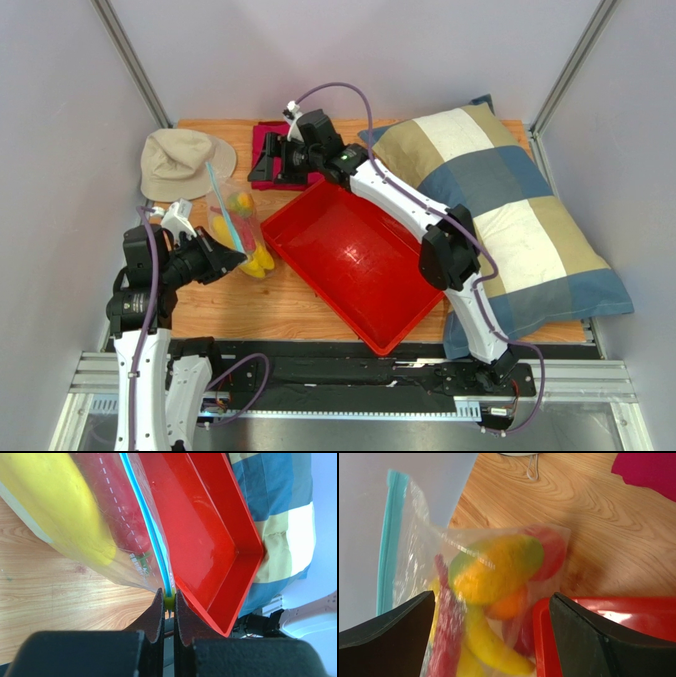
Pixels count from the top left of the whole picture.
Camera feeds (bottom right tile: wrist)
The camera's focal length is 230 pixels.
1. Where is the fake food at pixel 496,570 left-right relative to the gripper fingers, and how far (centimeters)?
right: 0.6
